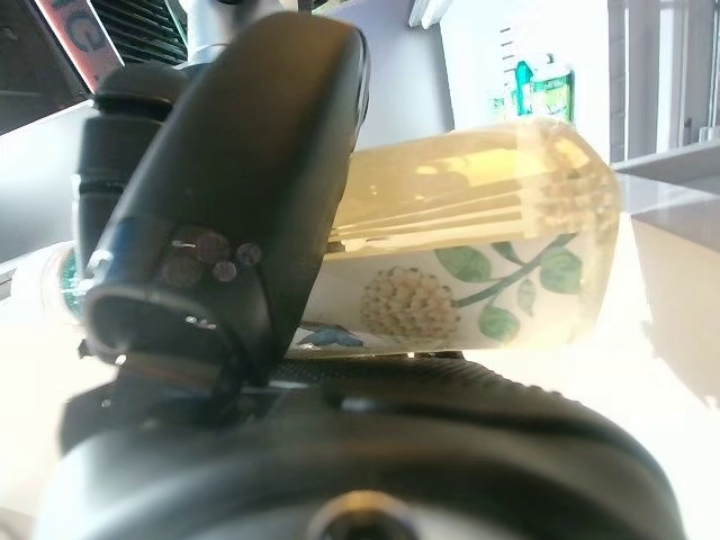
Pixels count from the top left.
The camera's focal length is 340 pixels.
**Question:** Work out how far the spot at (x=686, y=143) is from the camera's viewpoint. Measure in centimetres. Digits only.
**Answer:** 35.9

